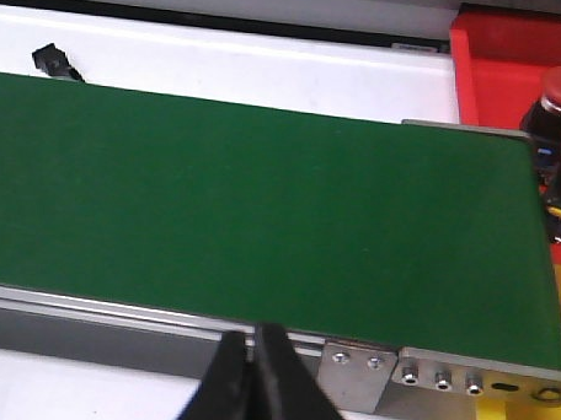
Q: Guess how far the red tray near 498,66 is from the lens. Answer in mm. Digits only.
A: 518
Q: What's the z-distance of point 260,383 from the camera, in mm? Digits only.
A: 91
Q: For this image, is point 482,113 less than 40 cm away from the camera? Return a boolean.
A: false
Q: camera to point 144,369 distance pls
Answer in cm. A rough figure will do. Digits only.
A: 33
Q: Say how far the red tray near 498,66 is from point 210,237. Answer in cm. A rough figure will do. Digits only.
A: 33
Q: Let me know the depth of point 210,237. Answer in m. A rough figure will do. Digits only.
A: 0.31
